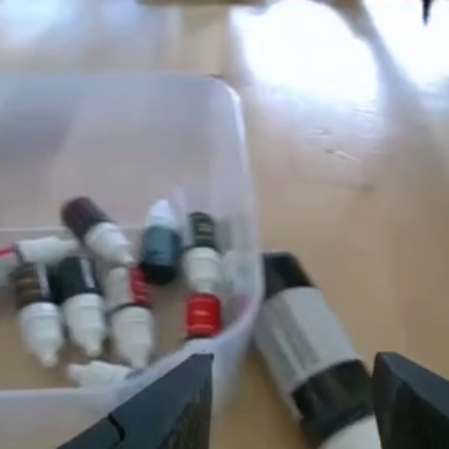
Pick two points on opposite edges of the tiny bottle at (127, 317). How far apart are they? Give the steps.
True size ~ 1.7 cm
Edge pixels: (110, 320), (150, 314)
Size in pixels = sqrt((150 - 110)**2 + (320 - 314)**2) = 40 px
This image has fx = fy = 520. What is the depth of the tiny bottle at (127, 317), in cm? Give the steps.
Depth = focal length * true size / size in pixels = 520 * 1.7 / 40 = 22.1 cm
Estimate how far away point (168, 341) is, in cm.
23.1
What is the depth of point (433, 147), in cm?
32.9
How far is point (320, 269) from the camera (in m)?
0.262
